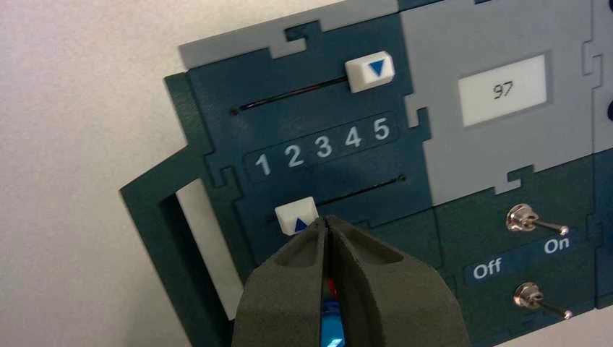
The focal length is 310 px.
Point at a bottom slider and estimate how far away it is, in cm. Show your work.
Location: (296, 215)
Edges: (278, 223), (317, 210)
Apparent size = sqrt((317 - 278)**2 + (223 - 210)**2) = 41 px
Actual size ~ 1.9 cm
Depth = focal length * actual size / apparent size = 310 * 1.9 / 41 = 14.4 cm
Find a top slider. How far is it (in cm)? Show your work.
Location: (370, 71)
Edges: (348, 78), (393, 64)
Apparent size = sqrt((393 - 348)**2 + (78 - 64)**2) = 47 px
Actual size ~ 1.9 cm
Depth = focal length * actual size / apparent size = 310 * 1.9 / 47 = 12.5 cm
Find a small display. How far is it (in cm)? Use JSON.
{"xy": [504, 90], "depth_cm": 15.7}
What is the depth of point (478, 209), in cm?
17.0
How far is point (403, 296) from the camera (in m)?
0.072
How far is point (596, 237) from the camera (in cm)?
18.8
